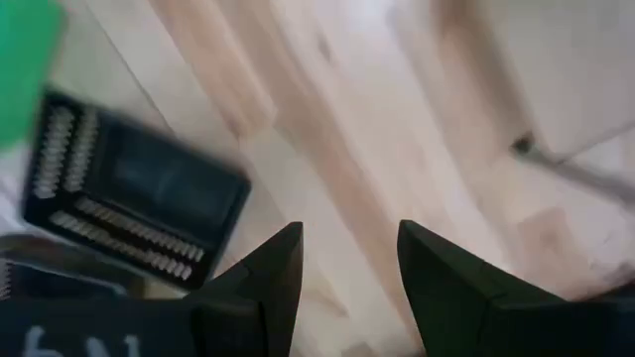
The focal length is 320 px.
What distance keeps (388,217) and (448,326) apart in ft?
0.723

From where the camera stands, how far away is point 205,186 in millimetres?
281

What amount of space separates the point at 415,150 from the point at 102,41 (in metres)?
0.265

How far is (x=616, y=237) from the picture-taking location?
296mm

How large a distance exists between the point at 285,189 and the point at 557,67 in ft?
0.715

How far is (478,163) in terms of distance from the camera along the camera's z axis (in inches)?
10.87

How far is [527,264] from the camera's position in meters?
0.305

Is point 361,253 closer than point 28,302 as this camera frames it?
No

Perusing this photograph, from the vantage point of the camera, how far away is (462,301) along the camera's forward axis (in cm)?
6.7

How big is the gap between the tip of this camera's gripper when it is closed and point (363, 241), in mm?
195

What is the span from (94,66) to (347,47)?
20.2 centimetres

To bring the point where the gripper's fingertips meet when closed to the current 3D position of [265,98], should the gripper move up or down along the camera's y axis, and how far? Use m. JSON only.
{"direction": "up", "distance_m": 0.085}

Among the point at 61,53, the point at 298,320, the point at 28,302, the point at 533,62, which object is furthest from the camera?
the point at 298,320

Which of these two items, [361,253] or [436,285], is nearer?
[436,285]

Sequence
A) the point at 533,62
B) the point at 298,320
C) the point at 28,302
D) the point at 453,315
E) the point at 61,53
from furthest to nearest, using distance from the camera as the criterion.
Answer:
the point at 298,320 → the point at 61,53 → the point at 533,62 → the point at 453,315 → the point at 28,302

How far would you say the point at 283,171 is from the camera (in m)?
0.278

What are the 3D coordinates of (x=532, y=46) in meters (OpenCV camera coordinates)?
(0.140, -0.088, 0.208)

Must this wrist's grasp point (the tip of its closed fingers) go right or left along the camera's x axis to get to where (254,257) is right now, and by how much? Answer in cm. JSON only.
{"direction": "left", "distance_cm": 2.6}

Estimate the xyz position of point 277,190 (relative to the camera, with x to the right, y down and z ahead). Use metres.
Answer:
(-0.037, 0.009, 0.283)

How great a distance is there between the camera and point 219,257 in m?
0.286

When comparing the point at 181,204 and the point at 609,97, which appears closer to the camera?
the point at 609,97

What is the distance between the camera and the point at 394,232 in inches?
11.62

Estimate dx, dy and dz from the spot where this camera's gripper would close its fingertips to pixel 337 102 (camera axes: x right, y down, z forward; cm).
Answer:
(0.5, -8.2, 15.2)

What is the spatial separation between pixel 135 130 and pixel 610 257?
44.9cm

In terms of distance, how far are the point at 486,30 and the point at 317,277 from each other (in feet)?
0.835

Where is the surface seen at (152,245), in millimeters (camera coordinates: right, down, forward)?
(-140, 55, 268)

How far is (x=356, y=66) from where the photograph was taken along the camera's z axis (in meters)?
0.253
